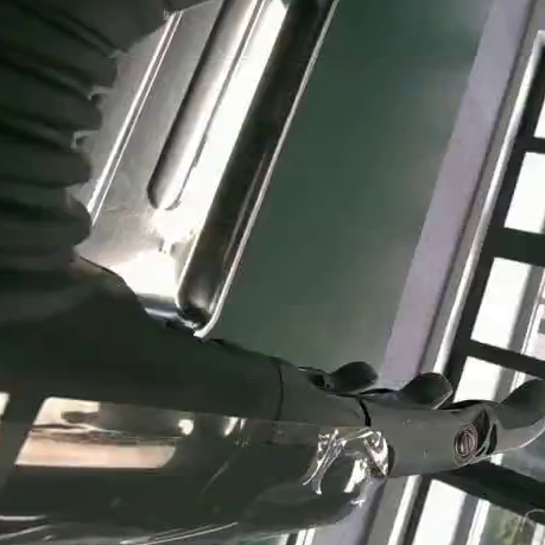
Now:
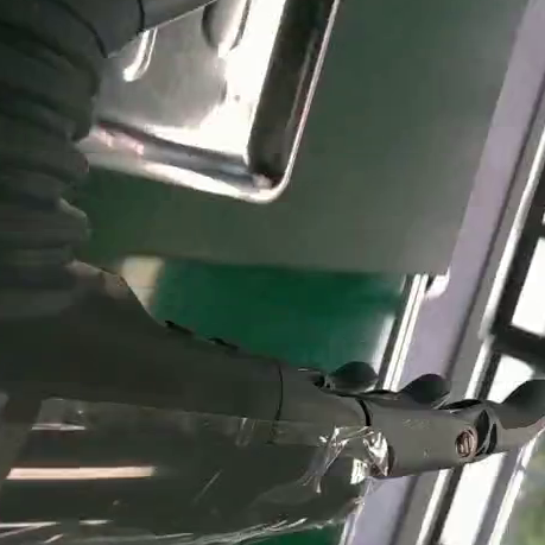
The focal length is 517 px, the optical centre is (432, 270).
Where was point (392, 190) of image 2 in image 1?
[314, 320]
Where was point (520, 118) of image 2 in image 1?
[449, 240]
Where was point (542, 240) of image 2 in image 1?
[470, 356]
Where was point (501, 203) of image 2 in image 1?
[432, 321]
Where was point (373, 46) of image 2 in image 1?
[298, 190]
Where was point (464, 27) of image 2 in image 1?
[386, 172]
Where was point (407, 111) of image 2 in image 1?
[331, 245]
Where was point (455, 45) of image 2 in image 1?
[377, 187]
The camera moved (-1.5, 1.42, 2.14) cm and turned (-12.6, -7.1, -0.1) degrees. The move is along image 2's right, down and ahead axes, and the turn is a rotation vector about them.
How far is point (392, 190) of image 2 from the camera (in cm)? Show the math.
Match in image 1: (314, 320)
Lens distortion: small
With the camera's turn undone = (314, 320) rotated by (12.6, 7.1, 0.1) degrees = (380, 206)
Parallax in y = 206 − 190 = 16 px
Pixels from centre = 206 − 270 = -64 px
Depth = (focal length × move down − pixels from centre × move ahead) ÷ parallax = (517 × 1.42 − (-64) × 2.14) ÷ 16 = (734.14 − (-136.96)) ÷ 16 = 871.1 ÷ 16 = 54.4 cm
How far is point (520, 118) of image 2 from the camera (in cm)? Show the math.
Match in image 1: (449, 240)
Lens distortion: small
With the camera's turn undone = (449, 240) rotated by (12.6, 7.1, 0.1) degrees = (516, 121)
Parallax in x = 516 − 520 = -4 px, too small to triangulate
Estimated depth ≈ 215.4 cm
